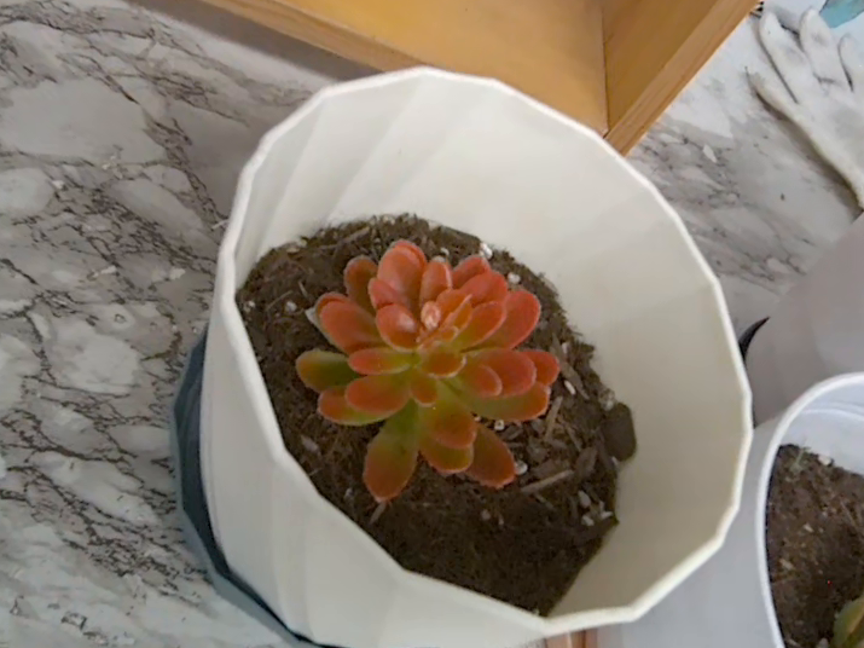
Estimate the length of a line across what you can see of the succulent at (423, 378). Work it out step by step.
Physical span ≈ 6.8 cm
Opposite edges: (382, 499), (465, 258)
Apparent span = √((465 - 382)² + (499 - 258)²) = 255 px
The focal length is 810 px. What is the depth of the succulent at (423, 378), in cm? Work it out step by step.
Distance from the camera = focal length · physical span / apparent span = 810 · 6.8 / 255 = 21.6 cm
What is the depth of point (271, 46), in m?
0.372
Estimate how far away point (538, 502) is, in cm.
22.6
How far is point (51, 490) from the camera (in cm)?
25.5
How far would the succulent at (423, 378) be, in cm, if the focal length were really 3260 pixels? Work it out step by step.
Distance from the camera = focal length · physical span / apparent span = 3260 · 6.8 / 255 = 86.9 cm
